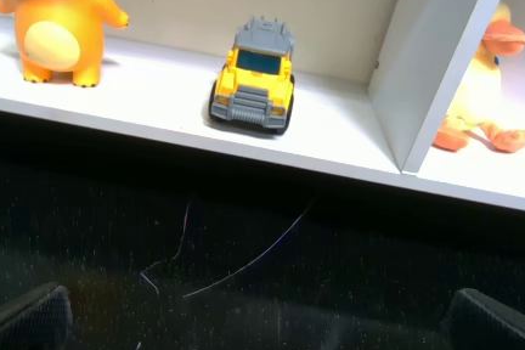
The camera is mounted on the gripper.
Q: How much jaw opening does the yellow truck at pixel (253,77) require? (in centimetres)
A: Somewhere near 5.3 cm.
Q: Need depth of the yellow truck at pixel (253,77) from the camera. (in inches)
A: Around 11.2 in.
